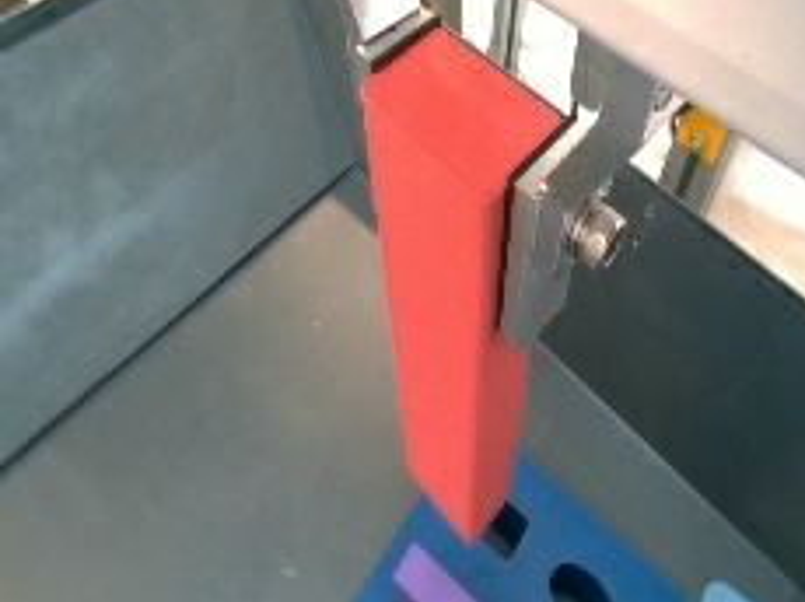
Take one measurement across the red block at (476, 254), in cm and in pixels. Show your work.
Real size ≈ 14.3 cm
Opposite edges: (453, 41), (504, 497)
Size in the image = √((504 - 453)² + (497 - 41)²) = 459 px
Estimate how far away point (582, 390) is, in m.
0.490
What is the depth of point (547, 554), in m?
0.375
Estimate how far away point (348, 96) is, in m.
0.564
